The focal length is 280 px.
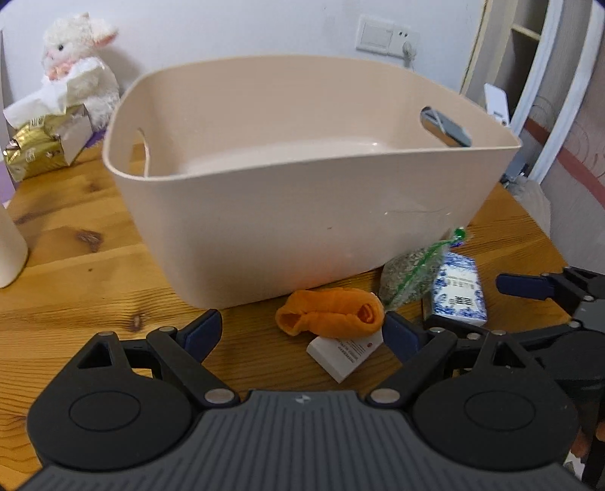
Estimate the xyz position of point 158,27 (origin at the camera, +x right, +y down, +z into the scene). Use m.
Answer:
(-0.274, -0.414, 0.359)

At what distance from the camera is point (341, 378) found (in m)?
0.152

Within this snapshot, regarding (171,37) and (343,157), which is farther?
(171,37)

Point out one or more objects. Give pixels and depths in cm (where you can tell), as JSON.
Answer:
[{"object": "orange cloth roll", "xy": [331, 312], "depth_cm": 16.3}, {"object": "blue-and-white patterned box", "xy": [458, 295], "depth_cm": 18.6}, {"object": "small white box", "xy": [346, 353], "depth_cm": 16.0}, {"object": "gold tissue pack", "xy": [42, 147]}, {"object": "plush lamb", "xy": [78, 72]}, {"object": "beige plastic bin", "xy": [287, 212], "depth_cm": 12.0}]

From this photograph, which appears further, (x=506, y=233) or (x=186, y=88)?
(x=506, y=233)

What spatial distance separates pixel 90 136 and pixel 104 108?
0.055 meters

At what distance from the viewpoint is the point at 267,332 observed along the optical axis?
0.181m

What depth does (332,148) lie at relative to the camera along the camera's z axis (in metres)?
0.333

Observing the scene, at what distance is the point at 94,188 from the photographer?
0.852 ft

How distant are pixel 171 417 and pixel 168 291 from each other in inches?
6.27

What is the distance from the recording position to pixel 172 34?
382 mm

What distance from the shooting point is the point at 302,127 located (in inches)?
12.20

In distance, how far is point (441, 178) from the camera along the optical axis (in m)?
0.141

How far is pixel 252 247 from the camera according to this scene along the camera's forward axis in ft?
0.431

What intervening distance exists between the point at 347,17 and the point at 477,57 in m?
0.441

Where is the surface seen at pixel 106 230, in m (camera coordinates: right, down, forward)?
(-0.187, -0.015, 0.221)

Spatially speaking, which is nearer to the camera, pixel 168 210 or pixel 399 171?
pixel 168 210

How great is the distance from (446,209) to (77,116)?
48.6 centimetres
